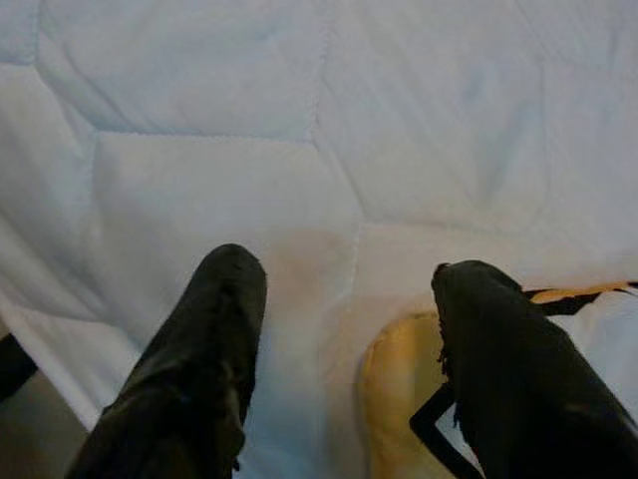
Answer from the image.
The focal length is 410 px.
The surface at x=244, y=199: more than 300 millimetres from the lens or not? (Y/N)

N

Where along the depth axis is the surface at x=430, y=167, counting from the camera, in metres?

0.150 metres

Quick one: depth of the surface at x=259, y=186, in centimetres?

13.9 centimetres

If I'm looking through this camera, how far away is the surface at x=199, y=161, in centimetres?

13.9 centimetres

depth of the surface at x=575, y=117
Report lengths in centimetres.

17.6 centimetres

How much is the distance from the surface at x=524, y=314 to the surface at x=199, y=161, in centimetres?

11.0 centimetres

